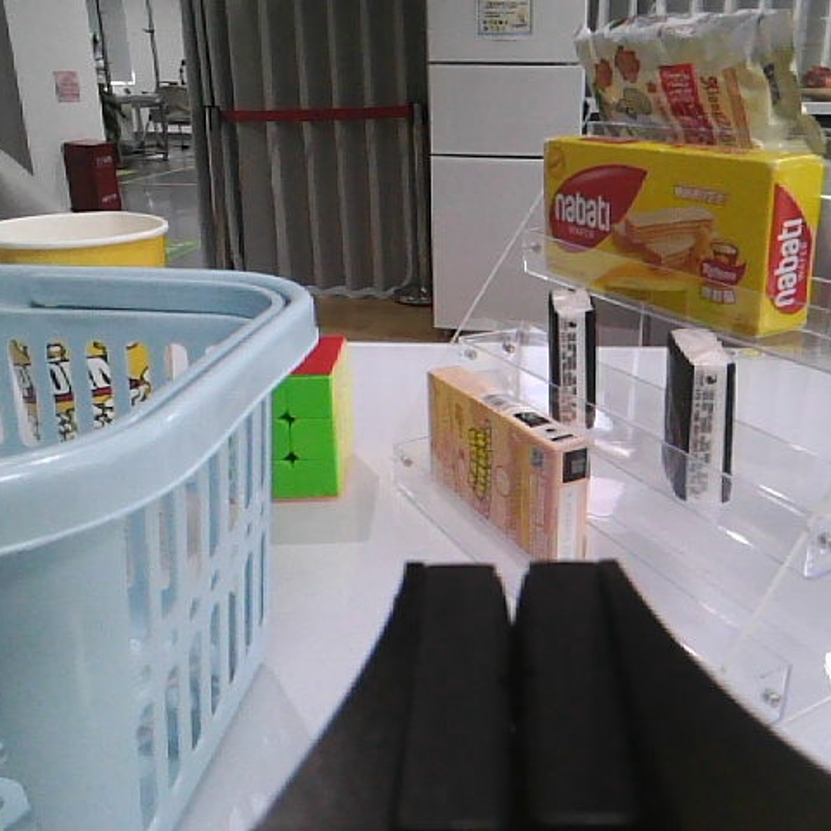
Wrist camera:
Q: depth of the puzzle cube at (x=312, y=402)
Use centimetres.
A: 55.6 centimetres
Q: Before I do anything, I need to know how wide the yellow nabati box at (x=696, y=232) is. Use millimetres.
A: 91 millimetres
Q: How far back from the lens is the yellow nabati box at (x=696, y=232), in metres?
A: 0.464 metres
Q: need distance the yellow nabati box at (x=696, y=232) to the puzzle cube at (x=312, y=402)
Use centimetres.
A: 26.3 centimetres
